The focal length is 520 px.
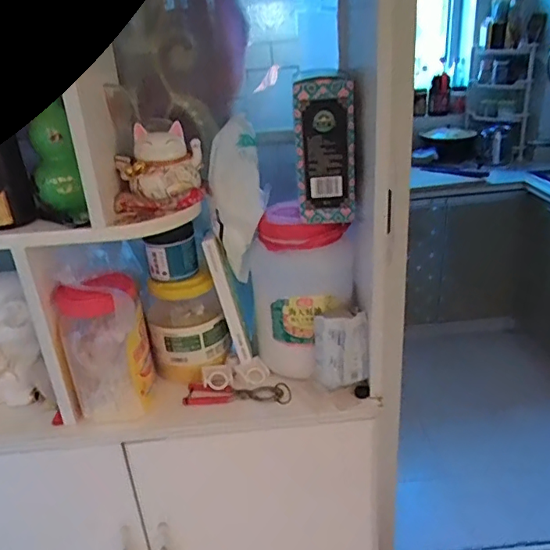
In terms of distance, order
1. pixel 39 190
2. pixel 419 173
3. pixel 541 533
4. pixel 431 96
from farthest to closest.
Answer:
pixel 431 96, pixel 419 173, pixel 541 533, pixel 39 190

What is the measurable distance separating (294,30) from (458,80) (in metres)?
2.036

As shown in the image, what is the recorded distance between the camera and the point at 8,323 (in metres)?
0.822

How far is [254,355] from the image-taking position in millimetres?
946

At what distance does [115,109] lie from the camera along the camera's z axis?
0.754 meters

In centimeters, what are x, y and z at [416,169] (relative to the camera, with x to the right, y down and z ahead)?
(61.8, -46.1, 225.8)

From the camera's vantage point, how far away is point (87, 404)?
0.806 meters

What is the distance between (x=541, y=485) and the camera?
1584 mm

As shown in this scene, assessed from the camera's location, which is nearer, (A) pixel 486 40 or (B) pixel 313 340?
(B) pixel 313 340

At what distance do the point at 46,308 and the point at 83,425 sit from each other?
0.661ft

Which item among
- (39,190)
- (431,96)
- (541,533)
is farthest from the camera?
(431,96)

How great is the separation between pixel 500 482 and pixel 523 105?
1.695 meters

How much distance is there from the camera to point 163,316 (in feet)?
2.847

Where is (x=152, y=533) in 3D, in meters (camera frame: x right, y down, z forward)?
(-0.212, 0.450, 0.900)

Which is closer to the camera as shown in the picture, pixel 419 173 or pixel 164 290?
pixel 164 290

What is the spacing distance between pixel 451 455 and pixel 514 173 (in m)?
1.237

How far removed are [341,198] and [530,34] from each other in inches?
81.47

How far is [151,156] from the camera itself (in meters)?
0.737

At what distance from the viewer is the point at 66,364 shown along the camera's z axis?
0.781m

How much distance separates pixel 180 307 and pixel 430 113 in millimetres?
2155

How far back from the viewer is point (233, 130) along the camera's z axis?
0.744 meters

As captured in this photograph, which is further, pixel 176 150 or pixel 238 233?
pixel 238 233

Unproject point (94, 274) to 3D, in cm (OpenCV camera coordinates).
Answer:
(-27.7, -0.1, 79.4)
